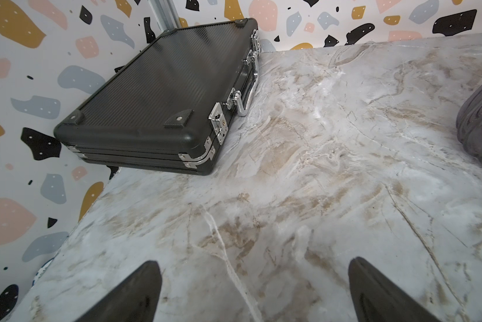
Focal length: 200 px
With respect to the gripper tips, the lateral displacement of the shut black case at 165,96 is 0.11 meters left.
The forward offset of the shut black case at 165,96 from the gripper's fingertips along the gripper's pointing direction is 0.19 meters.
